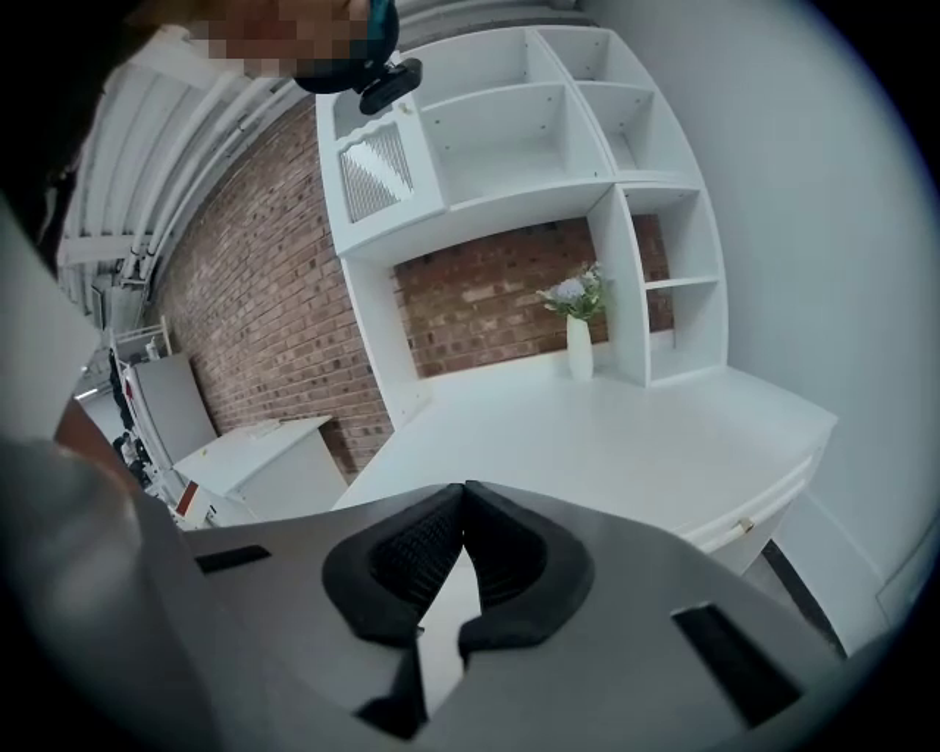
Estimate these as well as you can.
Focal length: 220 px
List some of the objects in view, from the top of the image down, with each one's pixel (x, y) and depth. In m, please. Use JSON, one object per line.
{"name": "flower bouquet", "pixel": [579, 298], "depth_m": 0.528}
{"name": "white vase", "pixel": [580, 351], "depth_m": 0.605}

